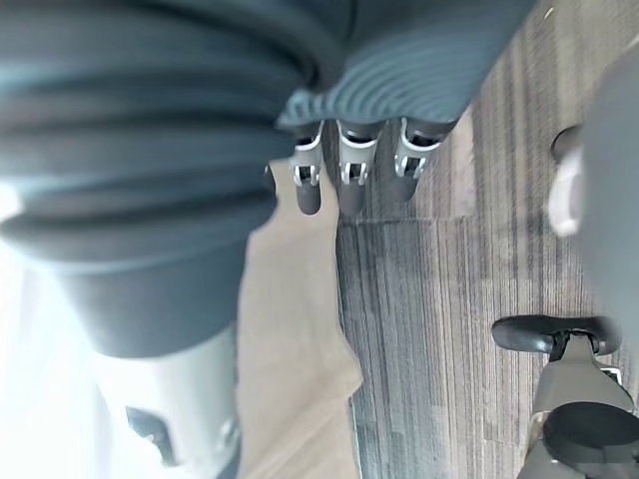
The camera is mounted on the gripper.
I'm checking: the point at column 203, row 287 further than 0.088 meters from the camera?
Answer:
no
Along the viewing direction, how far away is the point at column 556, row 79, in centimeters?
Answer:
Roughly 48.5 centimeters from the viewpoint.
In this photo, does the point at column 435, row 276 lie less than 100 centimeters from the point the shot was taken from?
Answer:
yes
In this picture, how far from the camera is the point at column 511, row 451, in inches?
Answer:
24.3 inches or so.
